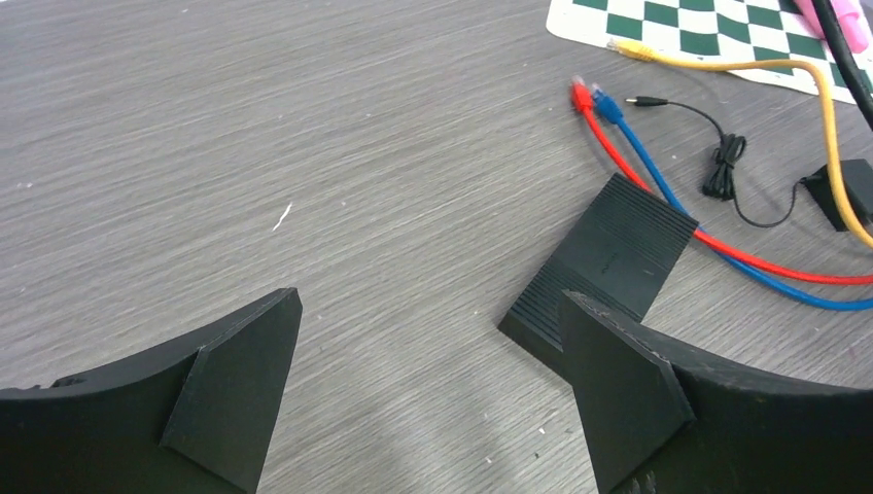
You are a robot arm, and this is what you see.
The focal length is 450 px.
To be in line with the red plug seen at <580, 95>, the fingertips should slide 126 mm to the right.
The z-distance from the camera to the red plug seen at <580, 95> is 375 mm.
